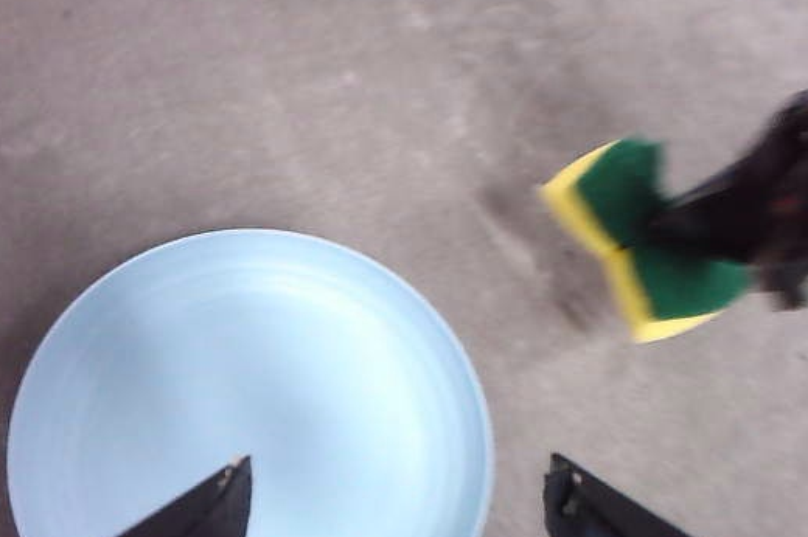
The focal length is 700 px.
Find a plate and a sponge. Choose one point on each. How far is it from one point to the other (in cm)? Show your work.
Plate: pixel (271, 345), depth ≈ 34.0 cm
Sponge: pixel (668, 291), depth ≈ 34.1 cm
Offset across the image ≈ 19.3 cm
Depth offset = 34.1 - 34.0 = 0.1 cm
Straight-line distance = sqrt(offset across the image^2 + depth offset^2) = sqrt(19.3^2 + 0.1^2) = 19.3 cm
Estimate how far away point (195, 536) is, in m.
0.101
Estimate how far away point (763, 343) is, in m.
0.442
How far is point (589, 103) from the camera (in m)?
0.486
